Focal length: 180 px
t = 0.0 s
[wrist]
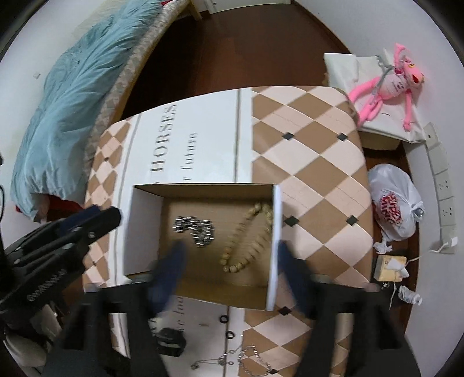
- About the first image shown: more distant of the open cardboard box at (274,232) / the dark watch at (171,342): dark watch
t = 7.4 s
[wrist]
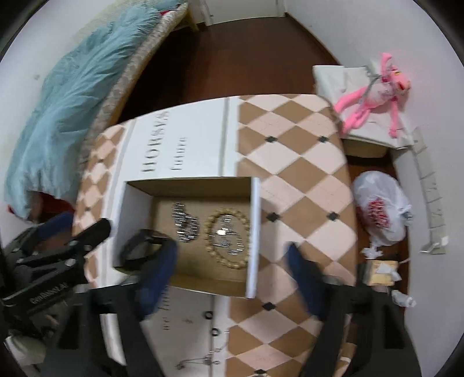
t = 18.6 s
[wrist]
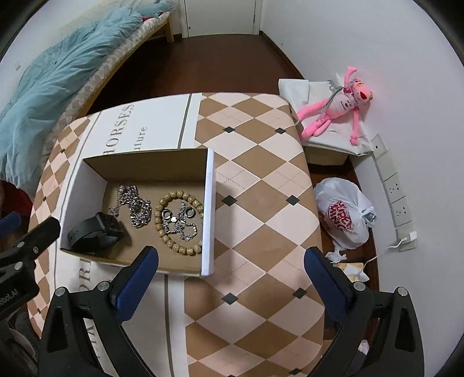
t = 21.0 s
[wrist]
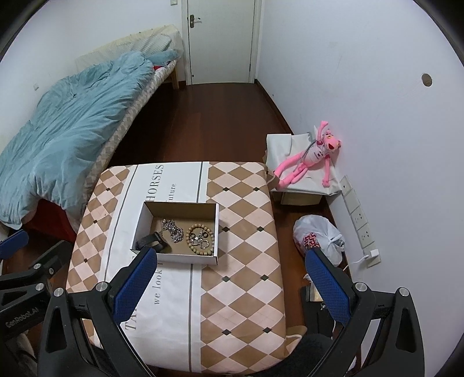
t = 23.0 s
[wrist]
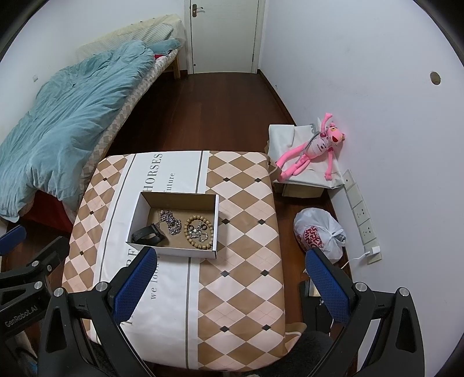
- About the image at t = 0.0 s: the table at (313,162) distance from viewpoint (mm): 223
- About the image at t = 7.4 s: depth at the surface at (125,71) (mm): 511
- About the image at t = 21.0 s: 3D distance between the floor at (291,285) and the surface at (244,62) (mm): 2460
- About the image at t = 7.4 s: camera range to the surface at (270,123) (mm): 273
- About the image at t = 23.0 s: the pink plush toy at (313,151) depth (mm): 821
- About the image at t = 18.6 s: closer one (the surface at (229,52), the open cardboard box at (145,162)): open cardboard box at (145,162)
